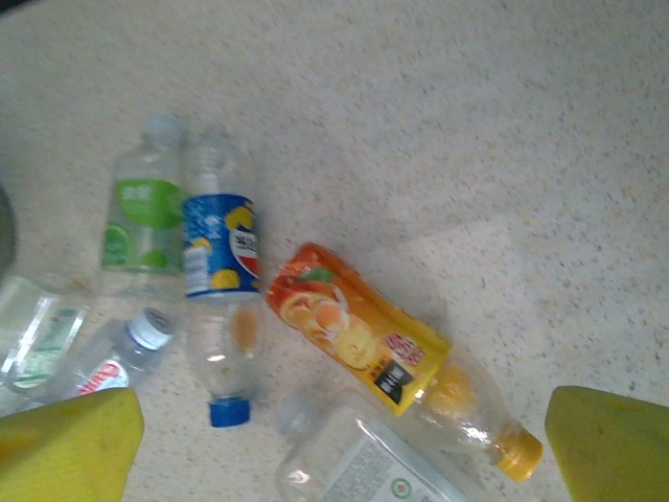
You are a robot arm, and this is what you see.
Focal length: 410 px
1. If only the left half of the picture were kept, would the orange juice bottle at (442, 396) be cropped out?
Yes
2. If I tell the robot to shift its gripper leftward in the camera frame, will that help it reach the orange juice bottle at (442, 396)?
No
